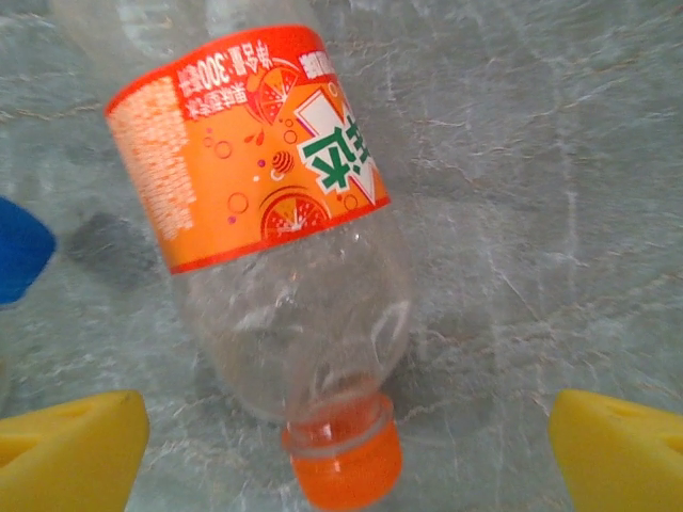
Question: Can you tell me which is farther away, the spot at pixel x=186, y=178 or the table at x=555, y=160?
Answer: The farther one is the table at x=555, y=160.

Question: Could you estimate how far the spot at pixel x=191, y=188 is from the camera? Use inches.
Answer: Roughly 3.3 inches.

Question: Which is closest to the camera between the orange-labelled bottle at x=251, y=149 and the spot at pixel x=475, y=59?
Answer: Pretty sure it's the orange-labelled bottle at x=251, y=149.

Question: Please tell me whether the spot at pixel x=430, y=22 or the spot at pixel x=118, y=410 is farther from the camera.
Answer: The spot at pixel x=430, y=22.

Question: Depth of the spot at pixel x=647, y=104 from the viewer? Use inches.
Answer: About 5.4 inches.

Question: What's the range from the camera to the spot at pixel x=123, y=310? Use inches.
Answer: Estimated at 5.3 inches.

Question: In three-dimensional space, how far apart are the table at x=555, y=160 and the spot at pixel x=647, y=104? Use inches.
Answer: ~1.4 inches

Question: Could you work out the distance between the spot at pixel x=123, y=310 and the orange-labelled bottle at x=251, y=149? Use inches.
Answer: Around 3.4 inches.

